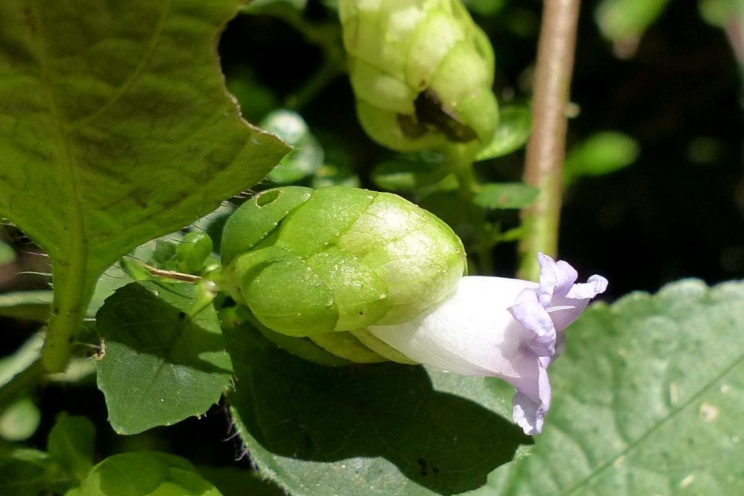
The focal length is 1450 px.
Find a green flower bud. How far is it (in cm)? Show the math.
Location: (337, 261)
Opposite edges: (221, 257), (464, 261)
Apparent size = sqrt((464 - 221)^2 + (261 - 257)^2) = 243 px
Actual size: about 1.9 cm
Depth = focal length * actual size / apparent size = 1450 * 1.9 / 243 = 11.3 cm
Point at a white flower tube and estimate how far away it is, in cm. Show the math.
Location: (500, 332)
Opposite edges: (371, 333), (606, 286)
Apparent size = sqrt((606 - 371)^2 + (333 - 286)^2) = 240 px
Actual size: about 2.0 cm
Depth = focal length * actual size / apparent size = 1450 * 2.0 / 240 = 12.1 cm
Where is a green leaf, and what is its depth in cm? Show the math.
Location: (366, 427)
Opposite edges: (229, 401), (510, 456)
Apparent size = sqrt((510 - 229)^2 + (456 - 401)^2) = 286 px
Actual size: about 2.5 cm
Depth = focal length * actual size / apparent size = 1450 * 2.5 / 286 = 12.7 cm
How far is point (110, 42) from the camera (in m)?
0.104
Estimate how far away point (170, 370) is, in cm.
11.7
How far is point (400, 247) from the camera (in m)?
0.115
